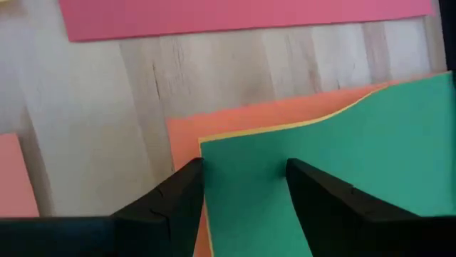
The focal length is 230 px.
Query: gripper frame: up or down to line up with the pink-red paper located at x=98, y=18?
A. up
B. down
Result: A.
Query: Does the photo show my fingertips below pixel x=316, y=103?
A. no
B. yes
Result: B.
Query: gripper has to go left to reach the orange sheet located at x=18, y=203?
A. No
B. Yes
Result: B.
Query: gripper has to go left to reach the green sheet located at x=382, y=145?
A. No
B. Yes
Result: A.
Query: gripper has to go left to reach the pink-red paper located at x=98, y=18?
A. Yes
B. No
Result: A.
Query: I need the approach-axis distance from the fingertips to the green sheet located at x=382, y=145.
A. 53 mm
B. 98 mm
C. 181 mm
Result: A.
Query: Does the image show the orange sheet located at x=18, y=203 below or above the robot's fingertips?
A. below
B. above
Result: A.
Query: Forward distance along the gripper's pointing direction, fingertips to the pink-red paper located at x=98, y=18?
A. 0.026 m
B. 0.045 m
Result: A.
